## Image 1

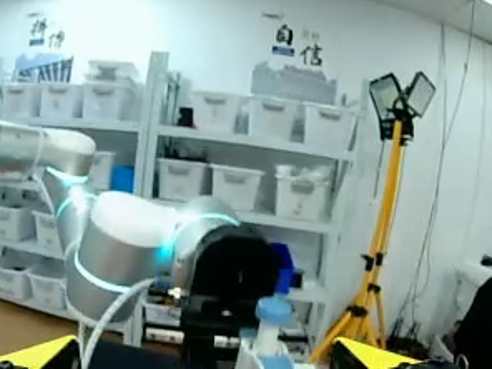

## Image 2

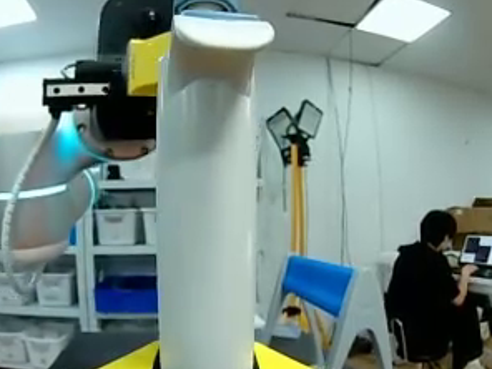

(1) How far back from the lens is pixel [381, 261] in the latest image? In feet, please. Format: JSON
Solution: {"value_ft": 9}
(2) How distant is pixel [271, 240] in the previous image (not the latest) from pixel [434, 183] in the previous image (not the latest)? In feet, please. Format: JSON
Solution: {"value_ft": 4}
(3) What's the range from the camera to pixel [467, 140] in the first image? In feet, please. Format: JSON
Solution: {"value_ft": 8}
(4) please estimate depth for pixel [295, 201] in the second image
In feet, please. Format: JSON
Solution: {"value_ft": 7}
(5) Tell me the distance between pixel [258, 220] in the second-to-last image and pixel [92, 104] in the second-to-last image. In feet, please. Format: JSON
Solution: {"value_ft": 4}
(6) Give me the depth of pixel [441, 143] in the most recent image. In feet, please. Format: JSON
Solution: {"value_ft": 11}
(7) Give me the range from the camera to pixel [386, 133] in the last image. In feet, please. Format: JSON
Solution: {"value_ft": 10}
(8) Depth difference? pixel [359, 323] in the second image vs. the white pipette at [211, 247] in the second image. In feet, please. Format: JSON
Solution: {"value_ft": 1}
